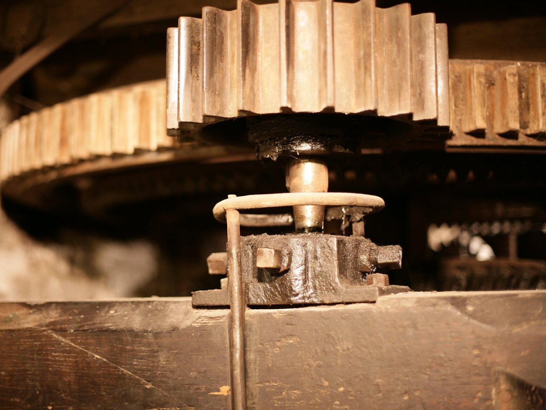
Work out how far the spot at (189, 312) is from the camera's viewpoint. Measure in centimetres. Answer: It's 129.7 centimetres away.
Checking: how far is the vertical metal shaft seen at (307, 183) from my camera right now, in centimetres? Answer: The vertical metal shaft seen at (307, 183) sits about 134.0 centimetres away.
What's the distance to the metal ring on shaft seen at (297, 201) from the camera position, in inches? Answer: The depth is 49.4 inches.
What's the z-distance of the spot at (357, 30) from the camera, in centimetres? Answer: Roughly 123.2 centimetres from the viewpoint.
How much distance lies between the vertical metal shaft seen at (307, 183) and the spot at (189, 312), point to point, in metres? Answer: 0.267 metres
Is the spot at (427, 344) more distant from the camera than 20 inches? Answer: yes
